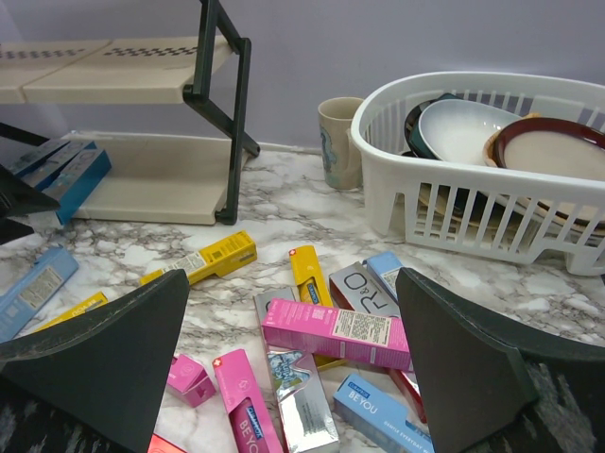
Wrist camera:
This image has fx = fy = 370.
Lateral offset direction of the teal-blue carton at 364,406 relative to the TCP: left or right? Answer: right
Give the horizontal offset in the image from the fingertips to the matte yellow carton at 233,252. I need it in inches. Answer: 3.6 inches left
Project the fingertip-to-teal-blue carton at 364,406 vector onto the approach axis: how long is it (inches)? Answer: 0.6 inches
